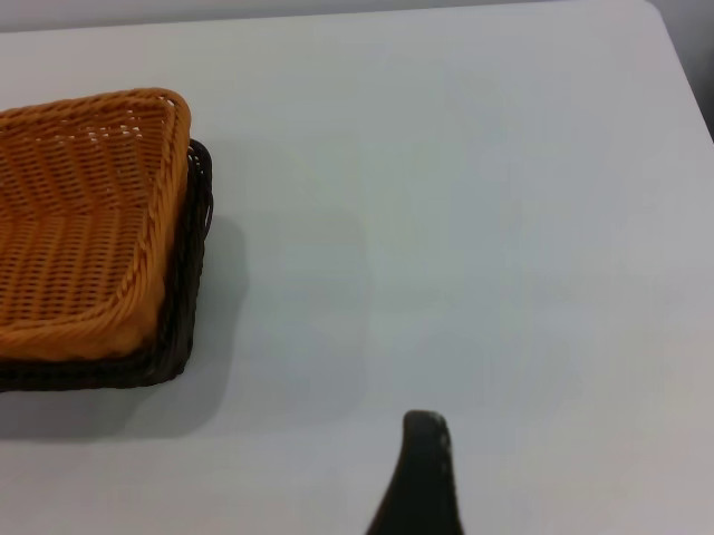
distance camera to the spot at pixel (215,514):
0.471 m
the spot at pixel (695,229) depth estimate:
0.568 m
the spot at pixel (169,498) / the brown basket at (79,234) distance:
0.240 m
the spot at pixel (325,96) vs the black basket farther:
the spot at pixel (325,96)
